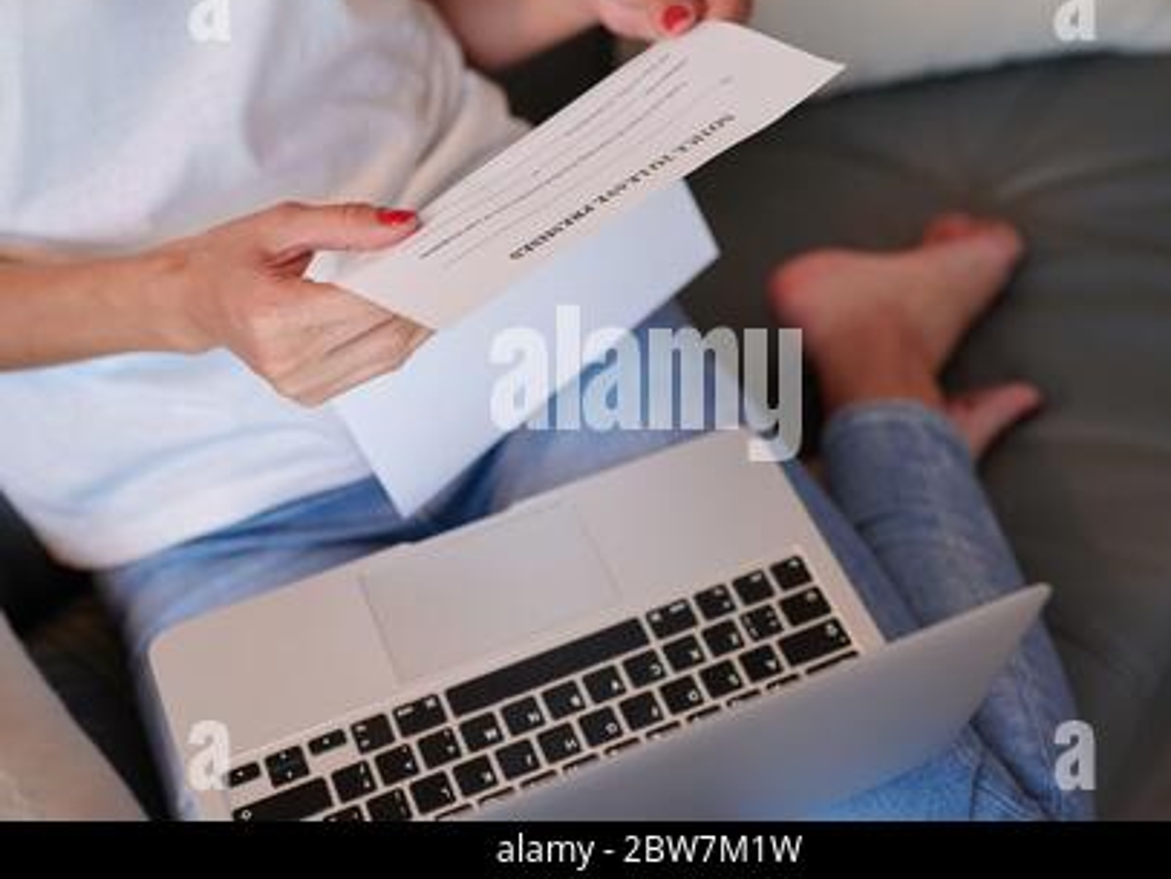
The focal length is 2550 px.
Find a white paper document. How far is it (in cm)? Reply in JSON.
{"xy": [584, 168], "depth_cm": 97.9}
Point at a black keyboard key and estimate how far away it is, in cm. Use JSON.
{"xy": [546, 667], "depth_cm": 112.8}
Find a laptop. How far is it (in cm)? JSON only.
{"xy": [584, 667], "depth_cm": 112.8}
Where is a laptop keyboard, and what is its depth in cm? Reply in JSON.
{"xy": [558, 707], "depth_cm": 111.6}
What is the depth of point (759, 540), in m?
1.16
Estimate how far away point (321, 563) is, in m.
1.20
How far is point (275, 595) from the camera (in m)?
1.16
